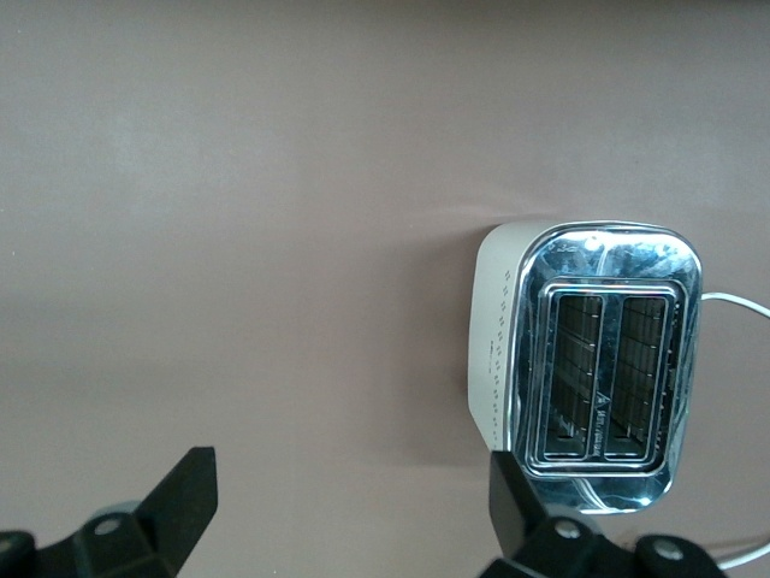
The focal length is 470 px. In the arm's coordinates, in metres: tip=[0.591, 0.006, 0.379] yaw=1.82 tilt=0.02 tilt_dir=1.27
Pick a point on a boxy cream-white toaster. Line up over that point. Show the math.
Boxy cream-white toaster: at (496, 360)
Going straight down, the gripper lands at: (369, 299)
Gap right in the image ≈ 0.115 m
Gap up in the image ≈ -0.036 m
Image right, in the arm's axes = (cos(yaw), sin(yaw)) = (cos(1.82), sin(1.82)) = (-0.247, 0.969)
Image up, in the arm's axes = (-sin(yaw), cos(yaw)) = (-0.969, -0.247)
Move = gap right × image right + gap up × image up = 0.115 × (-0.247, 0.969) + (-0.036) × (-0.969, -0.247) = (0.006, 0.120) m
Target = tip + move = (0.591, 0.006) + (0.006, 0.120) = (0.597, 0.126) m
Distance to move = √(0.006² + 0.120²) = 0.120 m
Already lined up (within 0.02 m)? 0.120 ≥ 0.02, so no
